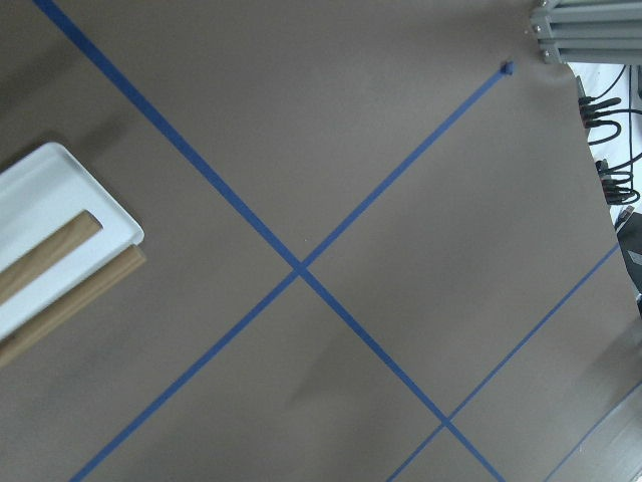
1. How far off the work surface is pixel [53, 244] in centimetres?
13.3 cm
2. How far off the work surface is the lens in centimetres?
41.1 cm
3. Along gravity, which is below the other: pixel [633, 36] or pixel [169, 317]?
pixel [169, 317]
